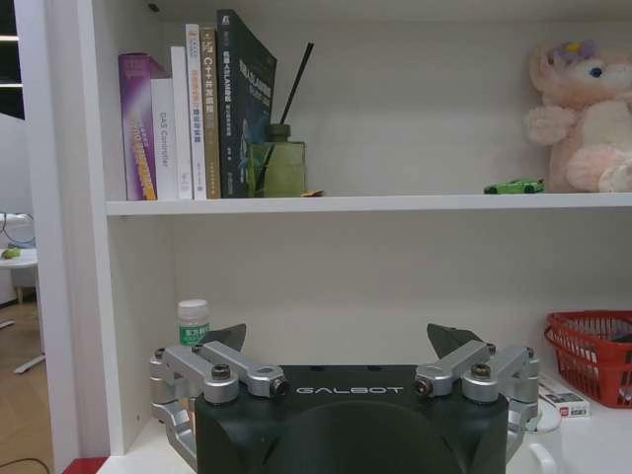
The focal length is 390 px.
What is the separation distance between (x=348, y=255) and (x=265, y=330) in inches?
8.44

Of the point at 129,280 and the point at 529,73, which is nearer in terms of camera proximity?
the point at 129,280

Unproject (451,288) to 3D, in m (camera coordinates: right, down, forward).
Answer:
(0.258, 0.090, 0.751)

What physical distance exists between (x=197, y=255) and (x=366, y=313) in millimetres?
341

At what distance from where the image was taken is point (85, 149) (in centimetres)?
71.4

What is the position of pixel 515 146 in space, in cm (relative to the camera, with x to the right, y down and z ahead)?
(37.3, -18.1, 73.0)

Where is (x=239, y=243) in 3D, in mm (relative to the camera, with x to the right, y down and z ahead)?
(-147, 2, 731)

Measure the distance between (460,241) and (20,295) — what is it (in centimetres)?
487.7

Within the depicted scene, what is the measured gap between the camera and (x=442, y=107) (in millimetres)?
719

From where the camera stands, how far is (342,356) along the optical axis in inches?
27.42

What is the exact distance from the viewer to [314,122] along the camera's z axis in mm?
715

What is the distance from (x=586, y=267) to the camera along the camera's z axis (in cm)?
75.6

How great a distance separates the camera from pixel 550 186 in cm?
69.1

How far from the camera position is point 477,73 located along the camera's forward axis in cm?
71.4

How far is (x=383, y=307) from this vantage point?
2.462 feet

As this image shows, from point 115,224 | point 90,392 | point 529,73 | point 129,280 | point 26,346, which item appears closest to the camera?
point 115,224

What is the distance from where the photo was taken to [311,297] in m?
0.745

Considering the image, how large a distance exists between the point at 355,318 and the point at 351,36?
1.711 ft

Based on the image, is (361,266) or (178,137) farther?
(361,266)

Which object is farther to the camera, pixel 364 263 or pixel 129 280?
pixel 364 263

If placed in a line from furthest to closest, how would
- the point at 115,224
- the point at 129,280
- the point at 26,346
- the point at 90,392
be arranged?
1. the point at 26,346
2. the point at 90,392
3. the point at 129,280
4. the point at 115,224

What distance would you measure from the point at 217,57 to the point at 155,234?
296mm

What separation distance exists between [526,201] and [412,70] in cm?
36.7
